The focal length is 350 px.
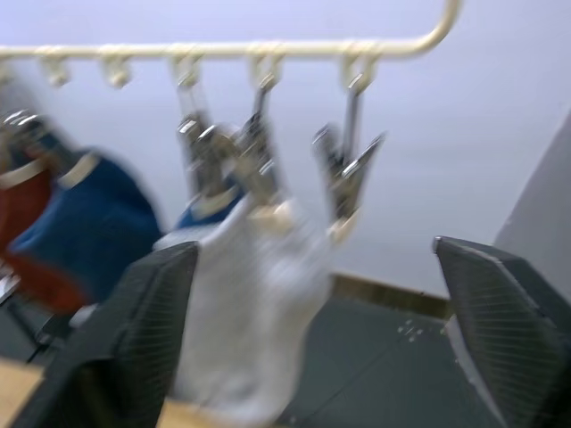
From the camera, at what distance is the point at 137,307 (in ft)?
0.220

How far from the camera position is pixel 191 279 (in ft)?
0.332

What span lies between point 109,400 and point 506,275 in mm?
83

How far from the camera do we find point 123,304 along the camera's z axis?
0.068m

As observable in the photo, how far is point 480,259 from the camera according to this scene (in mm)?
84

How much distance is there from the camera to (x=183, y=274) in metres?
0.091

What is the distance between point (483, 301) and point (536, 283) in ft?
0.043

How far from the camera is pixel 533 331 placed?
0.065m

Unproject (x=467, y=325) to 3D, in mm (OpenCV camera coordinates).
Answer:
(47, 29, 88)

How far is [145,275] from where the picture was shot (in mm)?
76

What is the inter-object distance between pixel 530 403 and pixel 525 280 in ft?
0.077

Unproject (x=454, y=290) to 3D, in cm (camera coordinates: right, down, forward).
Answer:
(4.7, 2.1, 9.5)

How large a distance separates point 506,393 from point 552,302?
22 millimetres

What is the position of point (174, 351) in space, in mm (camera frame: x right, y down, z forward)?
(-25, 32, 80)

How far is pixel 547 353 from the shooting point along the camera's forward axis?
2.44 inches

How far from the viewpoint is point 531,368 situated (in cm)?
6.5
